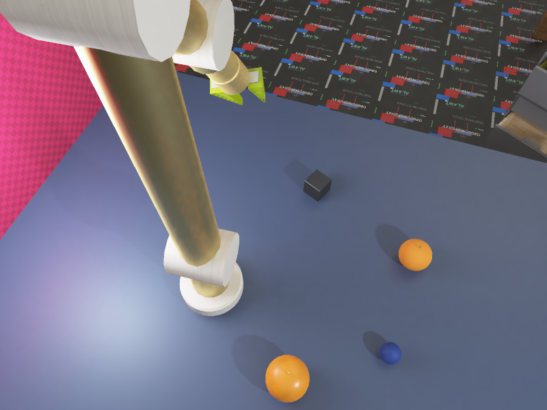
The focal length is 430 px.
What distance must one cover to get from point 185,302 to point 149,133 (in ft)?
1.712

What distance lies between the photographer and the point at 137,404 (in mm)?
765

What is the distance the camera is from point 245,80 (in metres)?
0.748

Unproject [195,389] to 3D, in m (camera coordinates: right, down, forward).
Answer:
(-0.142, 0.334, 0.779)

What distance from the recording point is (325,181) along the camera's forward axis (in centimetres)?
97.3

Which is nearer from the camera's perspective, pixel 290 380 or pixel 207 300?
pixel 290 380

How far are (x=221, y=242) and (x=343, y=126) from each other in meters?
0.558

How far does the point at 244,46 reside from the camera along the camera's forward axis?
2406mm

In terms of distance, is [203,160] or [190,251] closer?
[190,251]

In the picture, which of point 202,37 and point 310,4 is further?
point 310,4

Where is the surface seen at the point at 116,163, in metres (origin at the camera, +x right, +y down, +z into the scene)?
(-0.383, -0.101, 1.051)

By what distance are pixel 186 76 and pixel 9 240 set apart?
615 mm

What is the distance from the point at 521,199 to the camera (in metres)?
1.004

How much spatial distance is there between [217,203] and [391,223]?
0.398 metres

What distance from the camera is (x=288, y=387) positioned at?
720mm

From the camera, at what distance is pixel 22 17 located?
29.5cm

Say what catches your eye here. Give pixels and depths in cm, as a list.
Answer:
- ball [390, 352]: 77.8 cm
- cube [317, 185]: 96.7 cm

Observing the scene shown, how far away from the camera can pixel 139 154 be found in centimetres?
43.8
